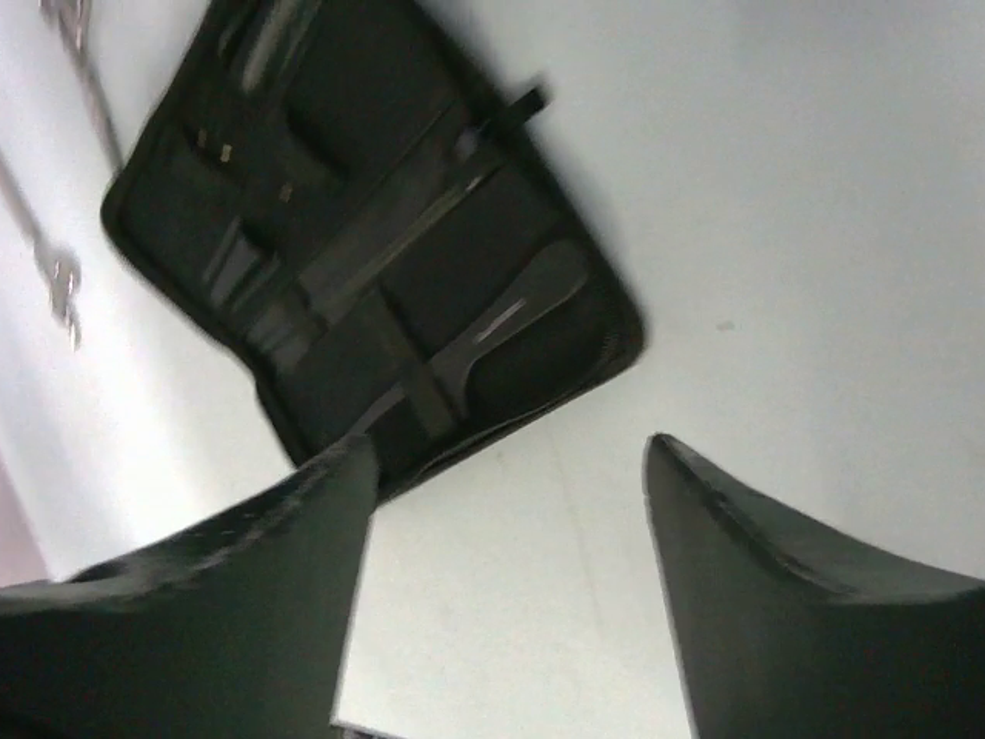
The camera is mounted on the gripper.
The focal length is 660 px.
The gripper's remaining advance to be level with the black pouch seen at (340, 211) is 16.0 cm.
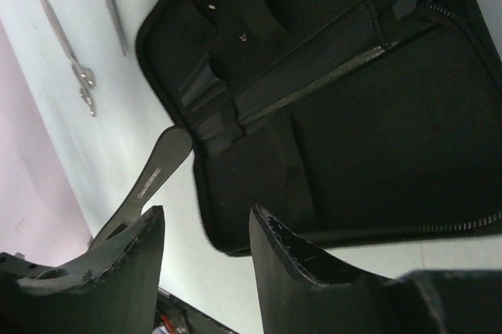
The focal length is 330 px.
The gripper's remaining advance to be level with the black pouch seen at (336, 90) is 7.0 cm.
